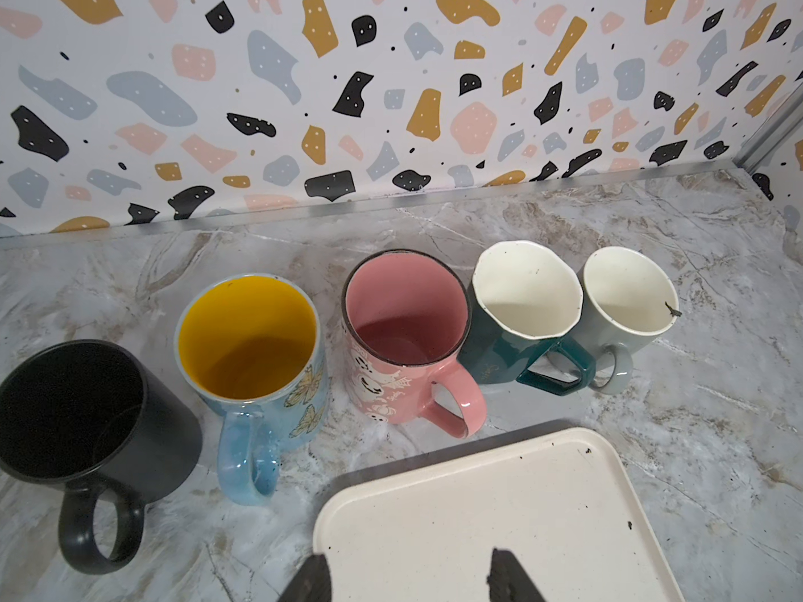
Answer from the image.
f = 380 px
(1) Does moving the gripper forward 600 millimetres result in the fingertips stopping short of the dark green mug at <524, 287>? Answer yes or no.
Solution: No
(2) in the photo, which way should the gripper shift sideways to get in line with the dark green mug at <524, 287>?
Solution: Right
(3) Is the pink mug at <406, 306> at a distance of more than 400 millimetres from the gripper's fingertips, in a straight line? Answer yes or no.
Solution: No
